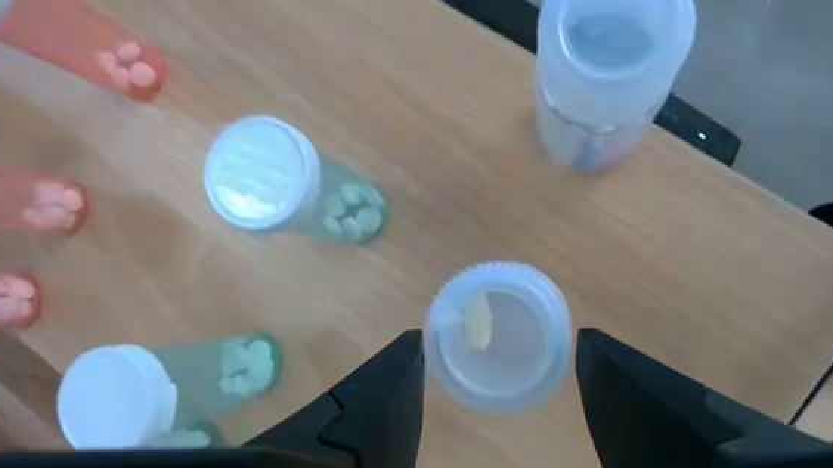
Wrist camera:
A cursor meant for the orange bottle seen at (x=50, y=28) was placed on the white-capped bottle seen at (x=616, y=43) by mistake. Which direction, as seen in this photo, corrects it: right or left?
Answer:
Left
Suppose the image is mirrored across its horizontal midline. Is the orange bottle seen at (x=50, y=28) then left or right of centre?
Answer:
Left
To grab the white-capped bottle seen at (x=616, y=43), should the gripper move toward the right or left side of the image?
Answer:
Right
